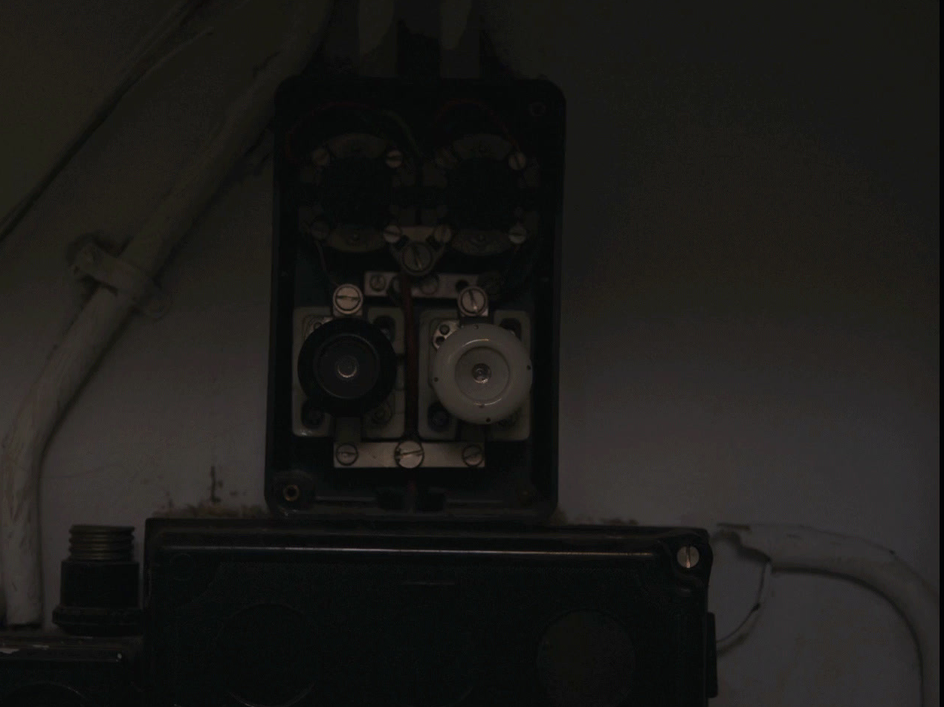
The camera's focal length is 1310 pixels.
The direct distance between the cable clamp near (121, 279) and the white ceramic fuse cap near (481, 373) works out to 16.6cm.
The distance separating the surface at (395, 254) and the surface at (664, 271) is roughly 13.1cm.
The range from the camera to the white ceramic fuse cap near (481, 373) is 51.2cm.
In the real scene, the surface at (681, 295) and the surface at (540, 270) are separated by 8.1cm, point to point.
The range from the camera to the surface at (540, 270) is 54.4cm.
